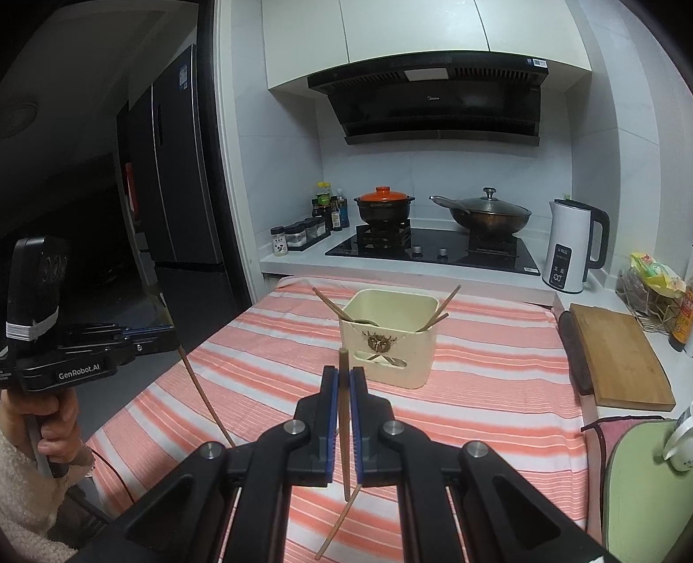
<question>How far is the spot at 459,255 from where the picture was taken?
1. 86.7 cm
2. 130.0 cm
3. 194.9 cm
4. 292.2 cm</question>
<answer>1.</answer>
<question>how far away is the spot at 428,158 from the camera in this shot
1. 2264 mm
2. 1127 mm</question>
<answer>2.</answer>
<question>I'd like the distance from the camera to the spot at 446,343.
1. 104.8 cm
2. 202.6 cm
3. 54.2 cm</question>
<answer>3.</answer>
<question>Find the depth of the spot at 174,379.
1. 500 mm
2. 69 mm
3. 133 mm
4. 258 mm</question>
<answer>1.</answer>
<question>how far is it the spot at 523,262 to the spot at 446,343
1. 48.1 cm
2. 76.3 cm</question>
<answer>1.</answer>
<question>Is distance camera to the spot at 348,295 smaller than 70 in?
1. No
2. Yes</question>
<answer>2.</answer>
